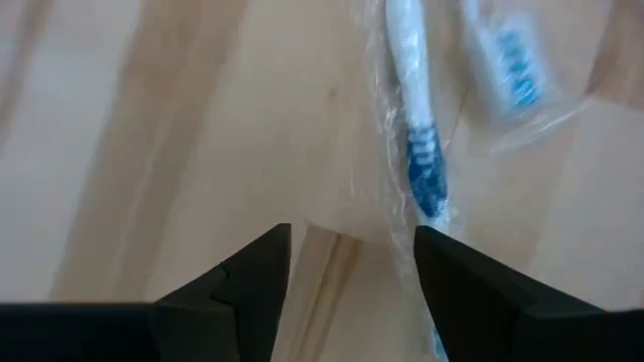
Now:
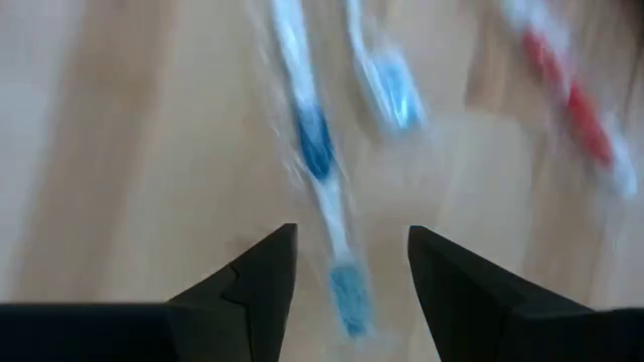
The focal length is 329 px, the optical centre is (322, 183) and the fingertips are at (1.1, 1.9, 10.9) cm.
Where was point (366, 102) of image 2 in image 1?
[474, 77]
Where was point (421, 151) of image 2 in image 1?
[534, 139]
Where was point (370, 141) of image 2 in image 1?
[474, 127]
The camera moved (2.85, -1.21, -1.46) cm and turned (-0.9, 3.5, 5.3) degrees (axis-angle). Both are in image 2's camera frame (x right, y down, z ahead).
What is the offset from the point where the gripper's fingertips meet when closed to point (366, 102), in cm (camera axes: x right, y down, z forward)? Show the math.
In image 1: (474, 77)
Lens distortion: small
Corrected for the turn = (474, 77) rotated by (0.9, -3.5, -5.3) degrees = (441, 62)
Shift in x = 441 - 366 = 75 px
Pixels from centre = 441 - 322 = 119 px
Depth = (focal length * move right - pixels from centre * move ahead) / shift = (329 * 2.85 - 119 * (-1.46)) / 75 = (937.65 - (-173.74)) / 75 = 1111.39 / 75 = 14.8 cm
Right of the camera = (x - centre x) * depth / focal length = (366 - 322) * 14.8 / 329 = 2.0 cm
Down from the camera = (y - centre y) * depth / focal length = (102 - 183) * 14.8 / 329 = -3.6 cm
Offset = (right, down, depth) - fingertips = (2.0, -3.6, 14.8) - (1.1, 1.9, 10.9) = (0.9, -5.5, 3.9) cm
Would closing now pinch that exact spot? no
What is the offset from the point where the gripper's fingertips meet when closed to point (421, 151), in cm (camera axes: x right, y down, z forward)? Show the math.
In image 1: (534, 139)
Lens distortion: small
Corrected for the turn = (534, 139) rotated by (0.9, -3.5, -5.3) degrees = (502, 118)
Shift in x = 502 - 421 = 81 px
Pixels from centre = 502 - 322 = 180 px
Depth = (focal length * move right - pixels from centre * move ahead) / shift = (329 * 2.85 - 180 * (-1.46)) / 81 = (937.65 - (-262.8)) / 81 = 1200.45 / 81 = 14.8 cm
Right of the camera = (x - centre x) * depth / focal length = (421 - 322) * 14.8 / 329 = 4.5 cm
Down from the camera = (y - centre y) * depth / focal length = (151 - 183) * 14.8 / 329 = -1.4 cm
Offset = (right, down, depth) - fingertips = (4.5, -1.4, 14.8) - (1.1, 1.9, 10.9) = (3.4, -3.3, 3.9) cm
Would closing now pinch that exact spot? no
